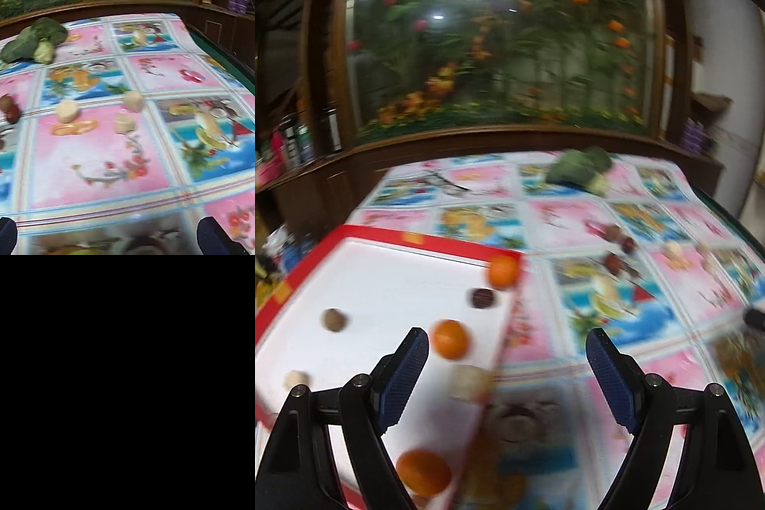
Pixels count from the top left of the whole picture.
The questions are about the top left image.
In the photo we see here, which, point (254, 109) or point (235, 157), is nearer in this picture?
point (235, 157)

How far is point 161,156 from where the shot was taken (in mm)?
195

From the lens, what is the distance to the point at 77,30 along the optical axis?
0.432m

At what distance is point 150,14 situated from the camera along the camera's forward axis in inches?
18.83

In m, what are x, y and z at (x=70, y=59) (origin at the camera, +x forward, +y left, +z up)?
(0.365, 0.099, 0.126)

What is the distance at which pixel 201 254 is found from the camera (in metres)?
0.125

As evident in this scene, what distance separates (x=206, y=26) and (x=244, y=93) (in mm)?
1093

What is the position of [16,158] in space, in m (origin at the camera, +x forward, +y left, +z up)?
(0.190, 0.110, -0.029)

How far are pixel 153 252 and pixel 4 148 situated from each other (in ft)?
0.586

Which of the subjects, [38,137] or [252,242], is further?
[38,137]

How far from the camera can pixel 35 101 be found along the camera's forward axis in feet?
0.867

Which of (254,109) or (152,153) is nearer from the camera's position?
(152,153)

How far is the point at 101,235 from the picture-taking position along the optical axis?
13.8 centimetres

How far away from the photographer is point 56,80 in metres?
0.306

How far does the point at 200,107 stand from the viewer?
10.01 inches

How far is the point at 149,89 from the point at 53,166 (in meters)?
0.162

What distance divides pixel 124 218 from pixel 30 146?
0.122 m
